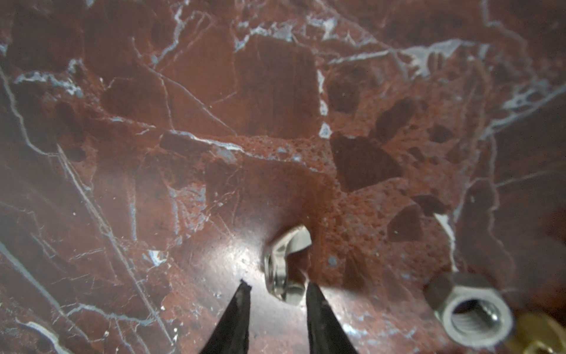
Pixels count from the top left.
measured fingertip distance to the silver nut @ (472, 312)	8.6 cm.
